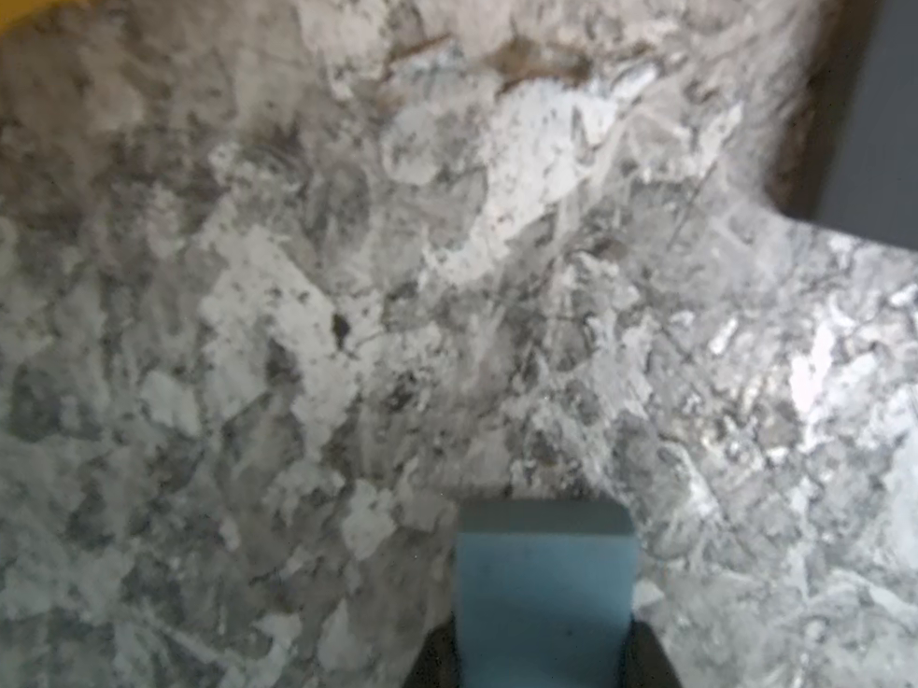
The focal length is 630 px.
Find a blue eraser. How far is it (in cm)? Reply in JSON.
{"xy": [549, 556], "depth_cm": 8.1}
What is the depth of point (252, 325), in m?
0.08
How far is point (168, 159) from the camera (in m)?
0.08
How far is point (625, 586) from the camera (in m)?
0.08
